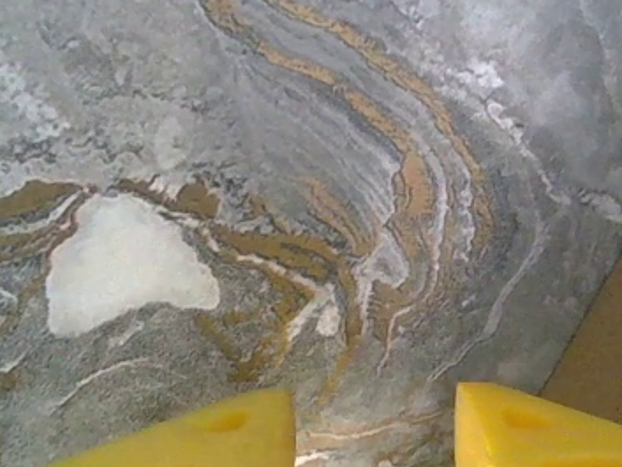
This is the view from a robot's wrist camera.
1. Distance of the spot at pixel (168,62) from the lens?
0.088 m
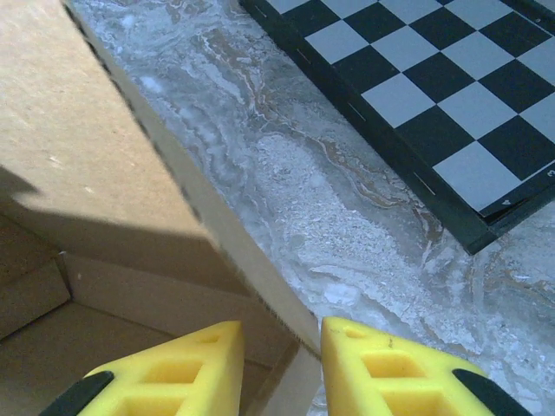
2. Distance of the spot at pixel (458,44) from the lens?
0.274 m
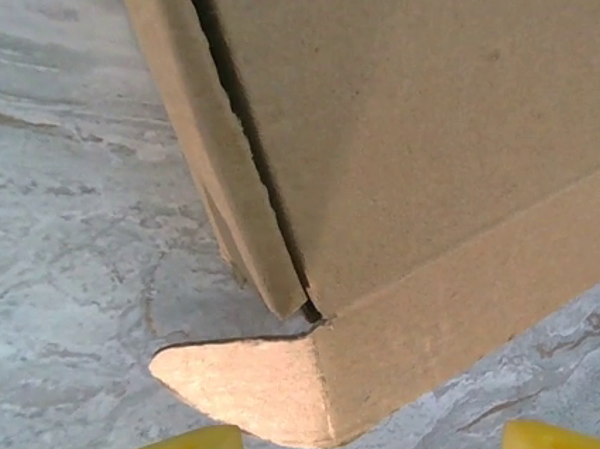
3. Distance of the spot at pixel (0,274) from the lens?
0.119 m
